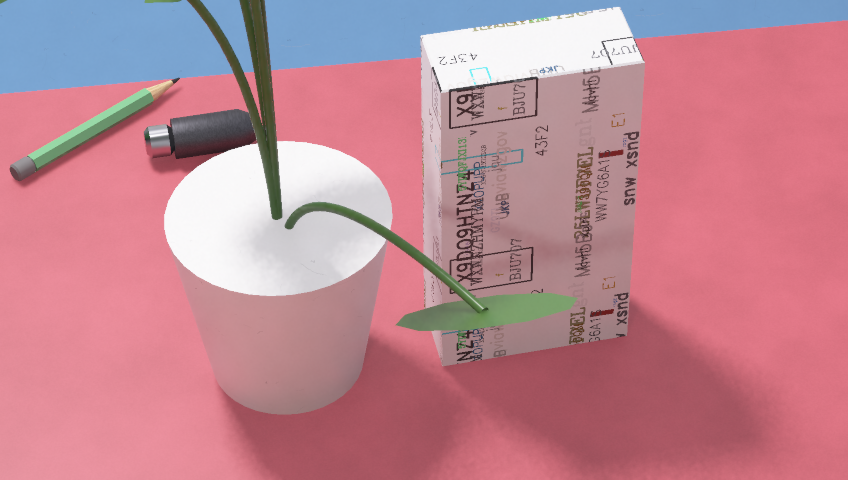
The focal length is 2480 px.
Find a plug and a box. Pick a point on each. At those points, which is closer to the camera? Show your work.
Plug: pixel (200, 134), depth ≈ 122.2 cm
Box: pixel (532, 174), depth ≈ 105.8 cm
Comparison: 105.8 < 122.2
Answer: box
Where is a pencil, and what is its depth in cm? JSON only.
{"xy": [88, 131], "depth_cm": 123.9}
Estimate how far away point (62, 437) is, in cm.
109.9
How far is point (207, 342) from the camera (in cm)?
109.2
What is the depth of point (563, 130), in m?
1.045
